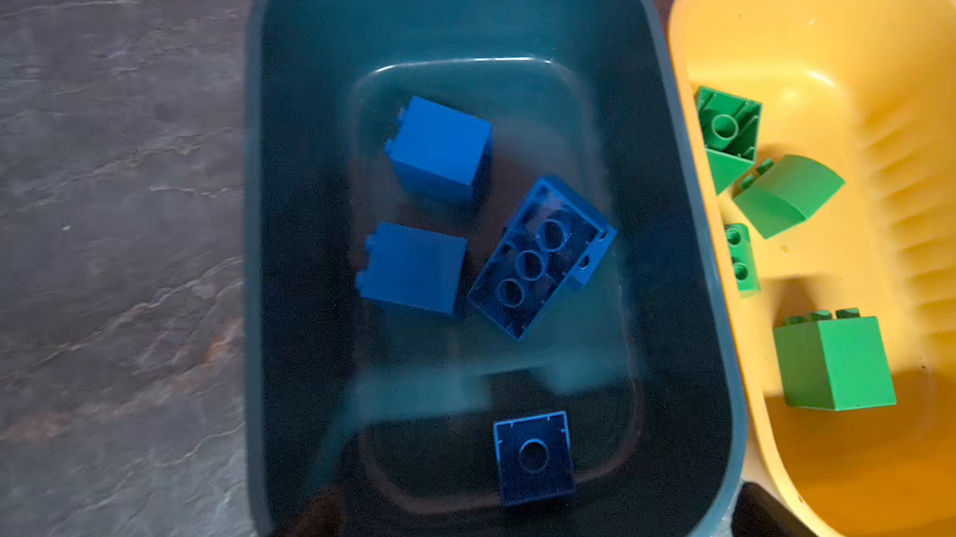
If you measured both the green lego near (x=831, y=351) and the blue lego near (x=532, y=440), which would turn out narrower?

The blue lego

Imagine someone sliding the blue lego near (x=532, y=440) over to the green lego near (x=831, y=351). Right or left, in the image?

Right

On the screen, to get to the dark teal container near (x=501, y=25), which vertical direction does the blue brick near (x=410, y=275) need to take?

Up

